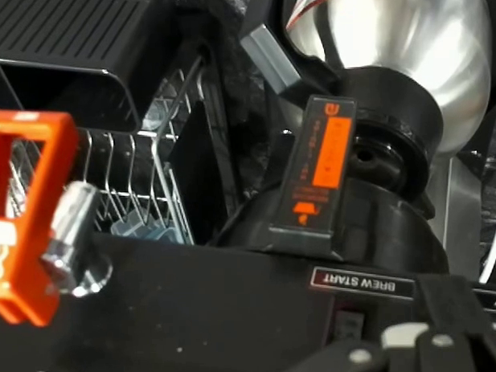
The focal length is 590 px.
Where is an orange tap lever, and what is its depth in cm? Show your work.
Position in the image: (10, 280)
Endpoints: (10, 322), (34, 112)
Span in the image = sqrt((34 - 10)**2 + (322 - 112)**2) = 211 px
Actual span ~ 6.6 cm
Depth = focal length * actual span / span in the image = 590 * 6.6 / 211 = 18.5 cm
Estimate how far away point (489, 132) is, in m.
0.553
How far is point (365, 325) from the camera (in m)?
0.209
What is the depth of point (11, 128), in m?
0.180
